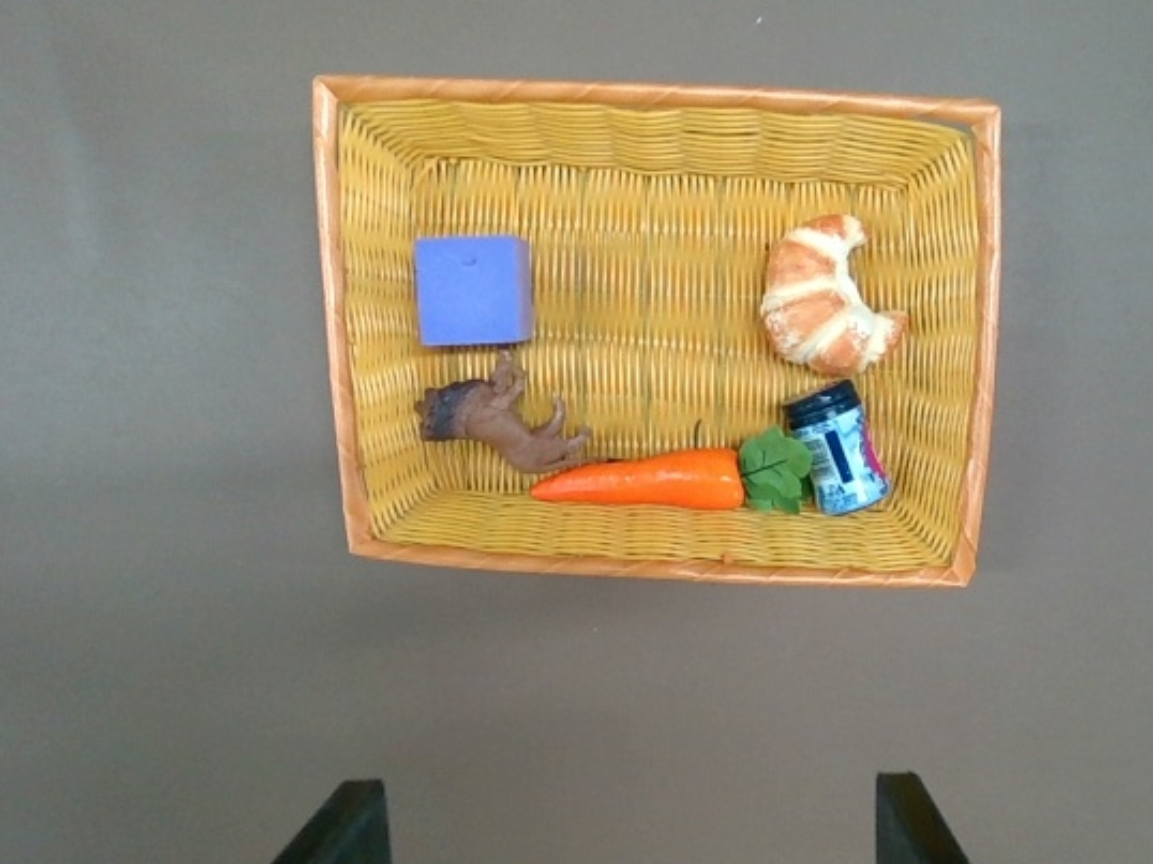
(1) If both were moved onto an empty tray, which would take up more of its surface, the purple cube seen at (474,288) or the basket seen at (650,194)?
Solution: the basket
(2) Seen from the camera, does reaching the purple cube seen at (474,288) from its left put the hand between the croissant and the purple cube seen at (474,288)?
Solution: no
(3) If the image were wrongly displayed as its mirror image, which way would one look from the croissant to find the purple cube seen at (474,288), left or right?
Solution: right
